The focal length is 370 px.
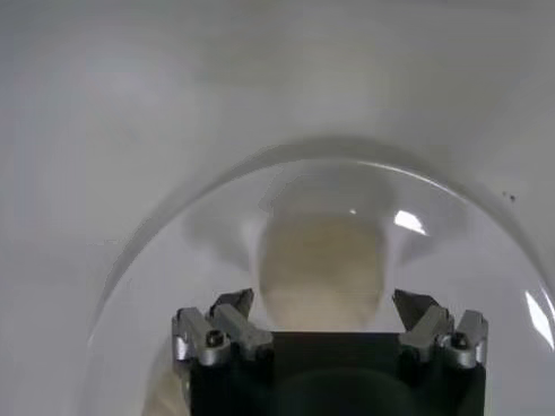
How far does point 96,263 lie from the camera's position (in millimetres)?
259

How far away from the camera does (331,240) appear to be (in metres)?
0.244

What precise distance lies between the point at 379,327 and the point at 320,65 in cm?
19.0

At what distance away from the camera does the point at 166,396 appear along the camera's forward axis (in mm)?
235

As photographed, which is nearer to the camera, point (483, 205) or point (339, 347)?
point (339, 347)

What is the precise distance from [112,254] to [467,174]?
25.6 cm

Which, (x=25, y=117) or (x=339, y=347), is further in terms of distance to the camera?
(x=25, y=117)

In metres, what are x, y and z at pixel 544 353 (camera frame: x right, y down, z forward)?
(0.187, 0.102, 0.242)

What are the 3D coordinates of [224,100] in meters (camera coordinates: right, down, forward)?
(-0.037, -0.077, 0.267)

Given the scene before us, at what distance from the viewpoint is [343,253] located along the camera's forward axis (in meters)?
0.245

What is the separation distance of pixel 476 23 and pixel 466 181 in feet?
0.399

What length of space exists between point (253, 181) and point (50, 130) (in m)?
0.150

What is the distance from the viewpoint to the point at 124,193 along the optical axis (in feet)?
0.863

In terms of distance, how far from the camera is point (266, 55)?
269 millimetres

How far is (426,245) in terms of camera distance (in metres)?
0.246

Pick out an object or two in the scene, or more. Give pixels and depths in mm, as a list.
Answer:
- bun (320, 273): 246 mm

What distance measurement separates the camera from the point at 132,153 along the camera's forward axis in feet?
0.871
